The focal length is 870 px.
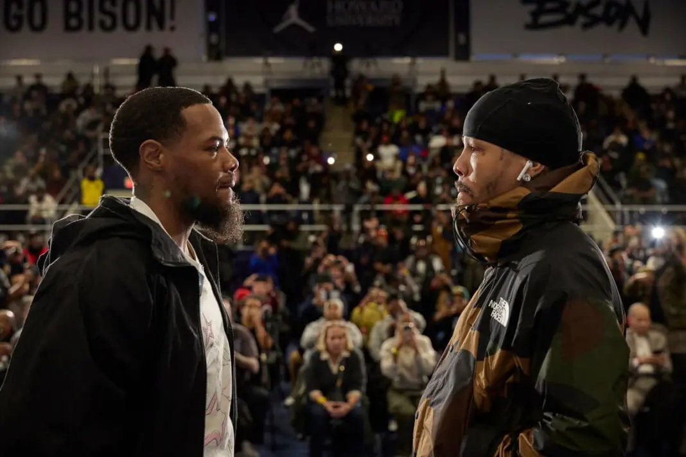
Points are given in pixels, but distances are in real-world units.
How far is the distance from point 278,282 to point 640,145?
8443 mm

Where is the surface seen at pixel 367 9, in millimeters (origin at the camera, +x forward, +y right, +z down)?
(17734, 493, -4492)

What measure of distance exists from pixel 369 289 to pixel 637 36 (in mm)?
11666

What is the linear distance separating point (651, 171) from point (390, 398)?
328 inches

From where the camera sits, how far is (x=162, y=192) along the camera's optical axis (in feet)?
6.68

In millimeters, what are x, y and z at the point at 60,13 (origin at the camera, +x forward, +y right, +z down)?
(18328, -5988, -4561)

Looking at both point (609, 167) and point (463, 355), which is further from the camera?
point (609, 167)

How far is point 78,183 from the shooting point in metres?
14.7

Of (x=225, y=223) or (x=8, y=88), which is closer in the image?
(x=225, y=223)

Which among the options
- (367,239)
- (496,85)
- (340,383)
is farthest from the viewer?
(496,85)

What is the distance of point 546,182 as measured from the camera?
203 cm

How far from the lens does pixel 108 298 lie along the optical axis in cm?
172

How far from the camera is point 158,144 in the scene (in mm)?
2002

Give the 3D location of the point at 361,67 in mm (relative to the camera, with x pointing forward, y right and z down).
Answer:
(18250, 399, -3391)

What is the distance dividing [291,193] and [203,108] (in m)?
11.3

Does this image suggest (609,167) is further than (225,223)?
Yes

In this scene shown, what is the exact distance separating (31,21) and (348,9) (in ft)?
21.9

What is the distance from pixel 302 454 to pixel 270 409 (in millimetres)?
528

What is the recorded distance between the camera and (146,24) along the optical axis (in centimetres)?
1838

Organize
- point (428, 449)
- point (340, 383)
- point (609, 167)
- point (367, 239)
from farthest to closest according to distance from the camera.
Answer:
point (609, 167) → point (367, 239) → point (340, 383) → point (428, 449)

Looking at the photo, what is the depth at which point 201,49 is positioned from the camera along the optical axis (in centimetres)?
1825

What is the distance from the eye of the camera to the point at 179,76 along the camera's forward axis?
1830cm

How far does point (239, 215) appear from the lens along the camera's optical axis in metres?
2.20
